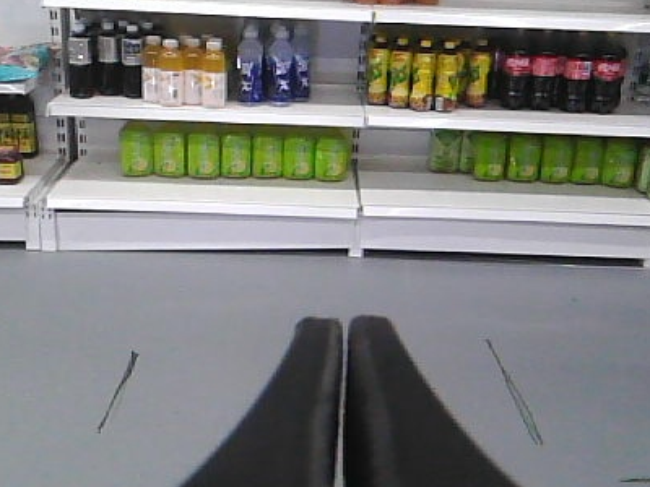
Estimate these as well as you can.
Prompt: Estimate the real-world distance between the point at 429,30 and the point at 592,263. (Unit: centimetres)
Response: 86.2

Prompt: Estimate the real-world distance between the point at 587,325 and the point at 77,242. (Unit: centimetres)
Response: 141.8

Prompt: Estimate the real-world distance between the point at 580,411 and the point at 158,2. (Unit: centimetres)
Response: 147.5

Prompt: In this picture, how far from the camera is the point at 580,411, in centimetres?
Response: 173.7

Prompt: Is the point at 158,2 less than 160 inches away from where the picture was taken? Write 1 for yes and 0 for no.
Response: 1

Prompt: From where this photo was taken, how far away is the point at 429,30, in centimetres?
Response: 240.2

